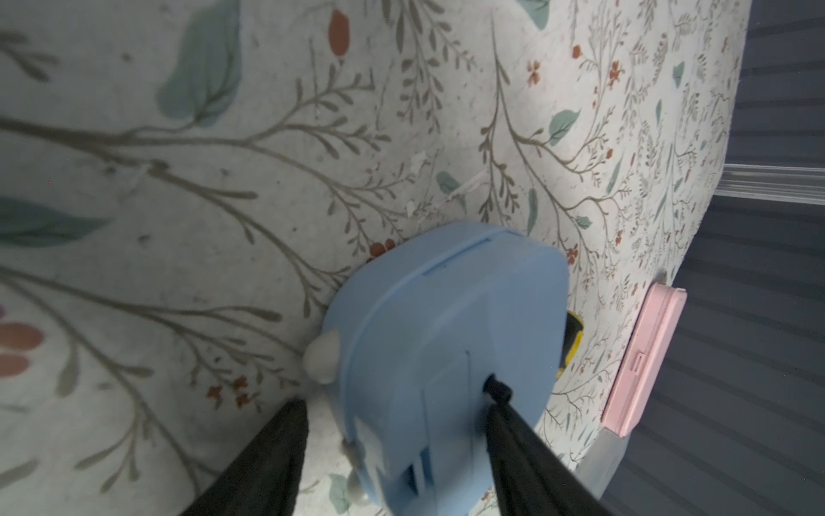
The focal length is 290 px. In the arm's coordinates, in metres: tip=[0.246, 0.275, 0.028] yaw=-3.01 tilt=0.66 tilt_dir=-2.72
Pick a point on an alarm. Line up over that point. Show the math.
Alarm: pixel (446, 322)
Going straight down, the gripper lands at: (401, 417)
Offset right in the picture ≈ 0.002 m
Offset up in the picture ≈ 0.039 m
Picture right, in the arm's axes = (cos(yaw), sin(yaw)) = (cos(-3.01), sin(-3.01)) = (-0.991, -0.131)
Picture up, in the arm's axes = (-sin(yaw), cos(yaw)) = (0.131, -0.991)
Move = offset right × picture right + offset up × picture up = 0.002 × (-0.991, -0.131) + 0.039 × (0.131, -0.991) = (0.003, -0.039) m
Goal = tip + move = (0.246, 0.275) + (0.003, -0.039) = (0.249, 0.236) m
Distance to move = √(0.003² + (-0.039)²) = 0.039 m
Lined up before moving (within 0.02 m)? 0.039 ≥ 0.02, so no
